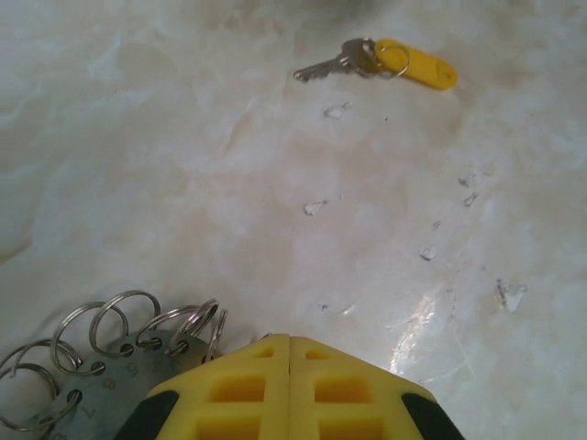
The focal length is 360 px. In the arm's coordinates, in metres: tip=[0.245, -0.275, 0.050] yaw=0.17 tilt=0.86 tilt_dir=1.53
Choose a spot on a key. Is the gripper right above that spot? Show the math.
Key: at (367, 62)
Spot straight below the gripper: (264, 357)
Offset right in the image ≈ 0.048 m
Offset up in the image ≈ 0.142 m
Image right, in the arm's axes = (cos(yaw), sin(yaw)) = (cos(0.17), sin(0.17)) = (0.986, 0.169)
Image up, in the arm's axes = (-sin(yaw), cos(yaw)) = (-0.169, 0.986)
Move = offset right × image right + offset up × image up = 0.048 × (0.986, 0.169) + 0.142 × (-0.169, 0.986) = (0.023, 0.148) m
Target = tip + move = (0.245, -0.275) + (0.023, 0.148) = (0.268, -0.127) m
Distance to move = √(0.023² + 0.148²) = 0.150 m
Lined up (within 0.02 m)? 0.150 ≥ 0.02, so no
